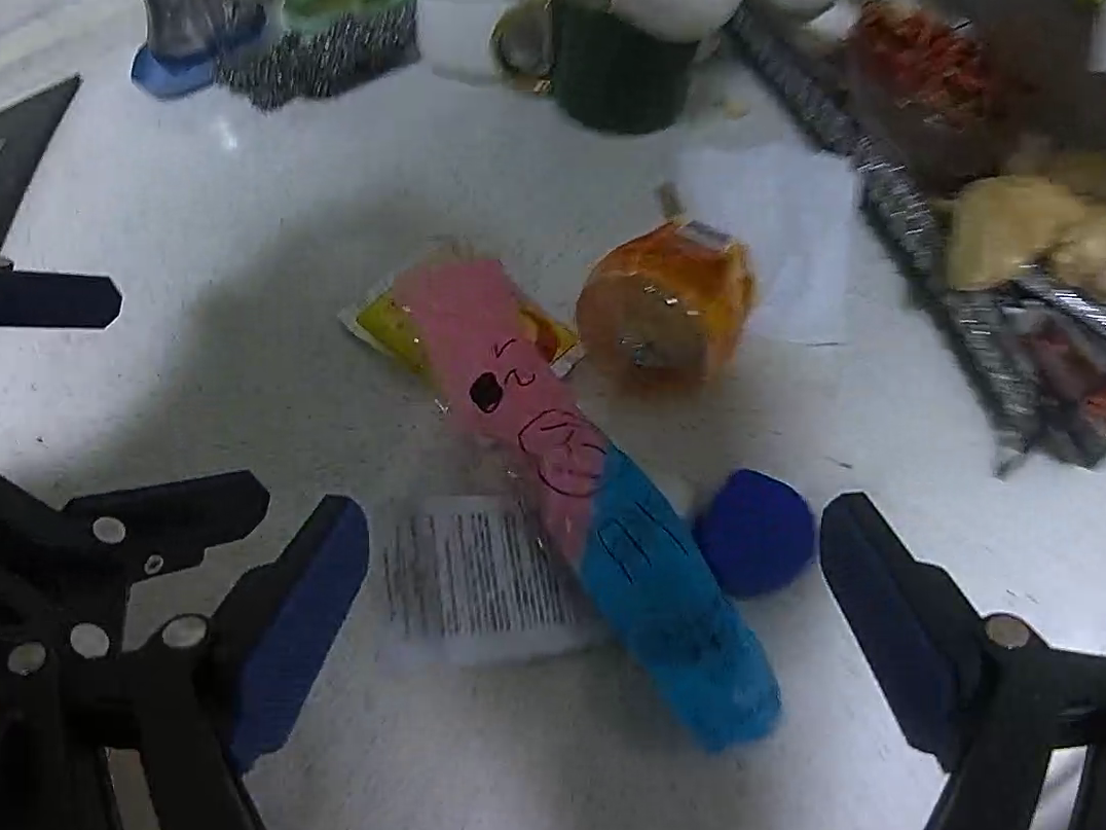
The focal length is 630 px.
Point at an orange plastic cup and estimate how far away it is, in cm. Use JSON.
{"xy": [664, 305], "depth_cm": 22.4}
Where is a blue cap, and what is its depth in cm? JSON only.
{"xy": [757, 532], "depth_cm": 20.6}
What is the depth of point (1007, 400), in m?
0.26
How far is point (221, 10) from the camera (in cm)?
35.5
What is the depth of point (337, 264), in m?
0.28
